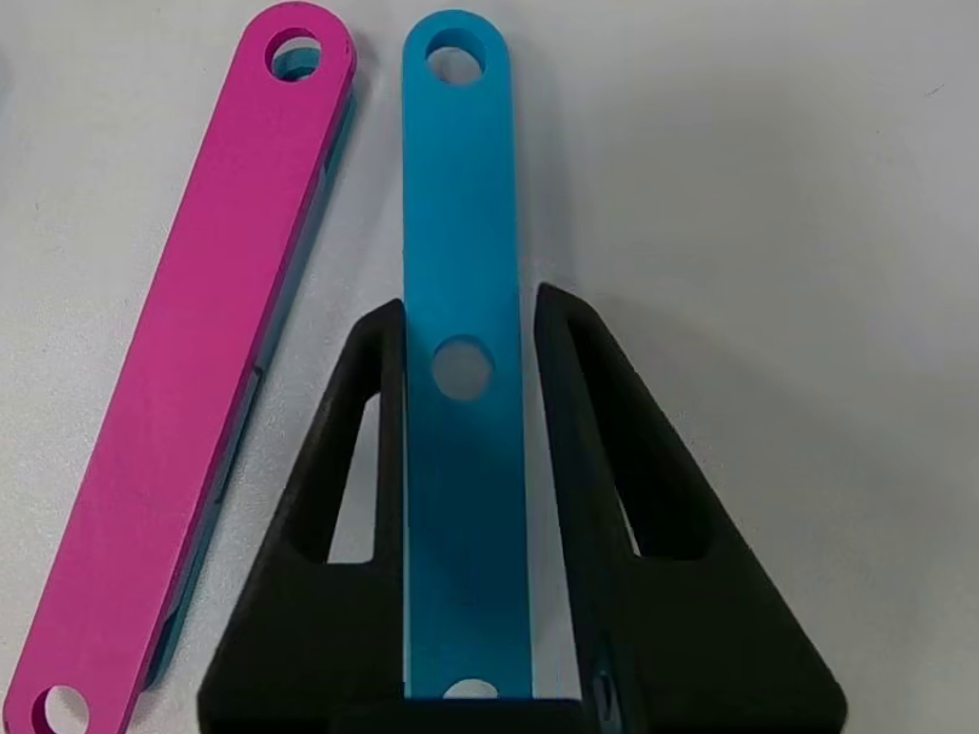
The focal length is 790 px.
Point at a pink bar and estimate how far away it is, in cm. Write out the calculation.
Position in the image: (125, 550)
Endpoints: (123, 367), (235, 407)
Span in the image = √((235 − 123)² + (407 − 367)²) = 119 px
Real span ≈ 2.0 cm
Depth = focal length × real span ÷ span in the image = 790 × 2.0 ÷ 119 = 13.3 cm
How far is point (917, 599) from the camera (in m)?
0.121
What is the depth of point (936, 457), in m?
0.123
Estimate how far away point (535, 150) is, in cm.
13.6
